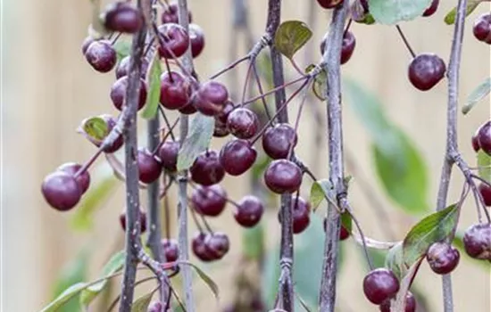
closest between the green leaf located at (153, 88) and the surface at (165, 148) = the green leaf located at (153, 88)
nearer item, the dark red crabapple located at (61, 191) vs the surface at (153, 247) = the dark red crabapple located at (61, 191)
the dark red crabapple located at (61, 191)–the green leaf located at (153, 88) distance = 4.3 centimeters
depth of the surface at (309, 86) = 46.6 centimeters
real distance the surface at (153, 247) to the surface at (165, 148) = 6.7 centimeters
